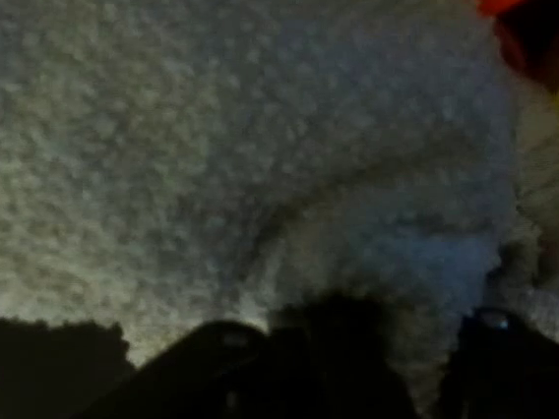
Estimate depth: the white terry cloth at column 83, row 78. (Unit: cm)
12.1 centimetres.
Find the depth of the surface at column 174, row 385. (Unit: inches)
4.1 inches.
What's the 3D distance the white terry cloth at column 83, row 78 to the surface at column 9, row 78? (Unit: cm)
1.2 centimetres.
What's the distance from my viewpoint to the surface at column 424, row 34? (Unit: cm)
13.4 centimetres.
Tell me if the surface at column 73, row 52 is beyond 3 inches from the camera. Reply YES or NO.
YES.
